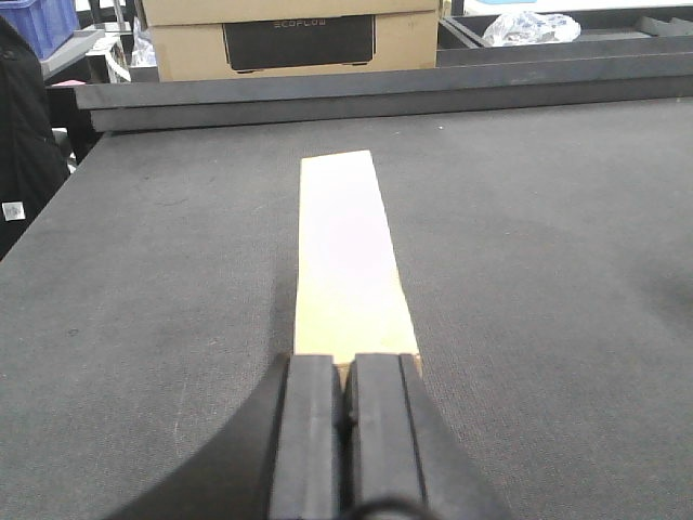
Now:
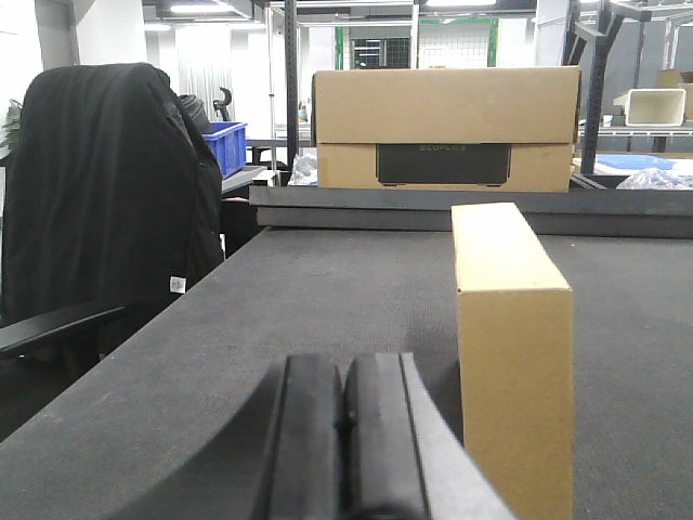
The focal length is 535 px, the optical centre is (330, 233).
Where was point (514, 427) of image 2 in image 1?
hidden
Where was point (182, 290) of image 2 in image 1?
[21, 217]
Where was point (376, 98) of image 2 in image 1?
out of view
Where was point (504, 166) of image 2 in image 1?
[369, 41]
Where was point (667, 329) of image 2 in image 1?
[525, 234]
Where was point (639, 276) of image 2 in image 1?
[501, 164]
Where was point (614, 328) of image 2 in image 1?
[477, 240]
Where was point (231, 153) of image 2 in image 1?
[53, 17]
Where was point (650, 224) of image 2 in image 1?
[513, 95]
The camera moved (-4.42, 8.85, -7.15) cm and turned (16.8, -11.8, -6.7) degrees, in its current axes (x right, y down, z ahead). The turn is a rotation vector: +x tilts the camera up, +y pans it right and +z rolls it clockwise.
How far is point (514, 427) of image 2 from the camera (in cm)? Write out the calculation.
Same point in image 1: hidden, so can't triangulate
Estimated depth ~ 27.1 cm
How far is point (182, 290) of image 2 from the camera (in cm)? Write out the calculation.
Same point in image 1: (21, 217)
Lens distortion: small
Corrected for the turn = (21, 217) rotated by (-16.8, 11.8, 6.7) degrees = (144, 343)
Parallax in y = 343 - 290 = 53 px
Pixels from centre = 343 - 233 = 110 px
Depth = (focal length * move down - pixels from centre * move ahead) / parallax = (535 * 8.85 - 110 * (-7.15)) / 53 = (4734.75 - (-786.5)) / 53 = 5521.25 / 53 = 104.2 cm
